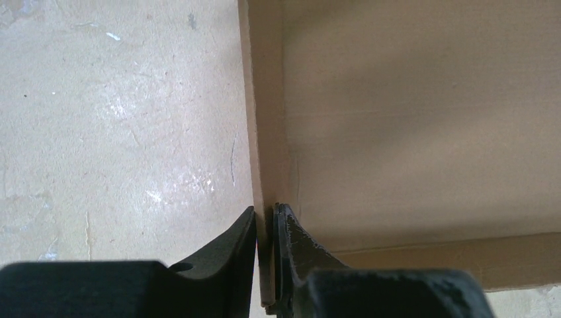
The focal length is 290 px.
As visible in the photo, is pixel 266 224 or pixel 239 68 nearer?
pixel 266 224

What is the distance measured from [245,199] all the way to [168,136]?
68 millimetres

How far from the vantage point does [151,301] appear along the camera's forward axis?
3.1 cm

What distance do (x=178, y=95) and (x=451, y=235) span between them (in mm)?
220

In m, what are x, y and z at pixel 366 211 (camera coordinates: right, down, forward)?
(0.058, 0.035, 0.202)

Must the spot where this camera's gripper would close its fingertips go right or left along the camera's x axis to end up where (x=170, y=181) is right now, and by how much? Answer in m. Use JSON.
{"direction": "left", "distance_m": 0.071}

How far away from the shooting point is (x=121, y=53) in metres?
0.190

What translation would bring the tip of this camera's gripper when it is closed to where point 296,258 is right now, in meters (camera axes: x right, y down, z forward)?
(0.011, 0.004, -0.065)

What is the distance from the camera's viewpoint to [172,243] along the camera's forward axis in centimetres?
19.8

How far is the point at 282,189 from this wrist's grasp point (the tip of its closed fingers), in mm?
47

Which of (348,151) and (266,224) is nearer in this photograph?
(266,224)

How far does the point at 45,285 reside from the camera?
0.032 metres

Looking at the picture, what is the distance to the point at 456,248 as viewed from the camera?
0.207 meters

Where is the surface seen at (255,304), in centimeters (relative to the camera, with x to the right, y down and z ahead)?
(-2.1, 10.3, 20.4)

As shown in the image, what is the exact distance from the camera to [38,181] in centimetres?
19.0

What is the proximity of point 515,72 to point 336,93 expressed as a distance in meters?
0.129

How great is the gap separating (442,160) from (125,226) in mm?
229

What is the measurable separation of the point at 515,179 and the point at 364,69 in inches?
5.52

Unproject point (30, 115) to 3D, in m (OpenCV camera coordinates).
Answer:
(-0.171, -0.031, 0.188)

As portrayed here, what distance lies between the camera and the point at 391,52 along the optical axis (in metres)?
0.192

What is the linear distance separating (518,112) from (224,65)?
0.696ft

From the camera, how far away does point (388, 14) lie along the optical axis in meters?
0.187

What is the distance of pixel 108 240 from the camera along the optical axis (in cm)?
19.5

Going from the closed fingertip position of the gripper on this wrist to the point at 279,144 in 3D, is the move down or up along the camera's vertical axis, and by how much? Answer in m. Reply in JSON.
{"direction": "up", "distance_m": 0.036}
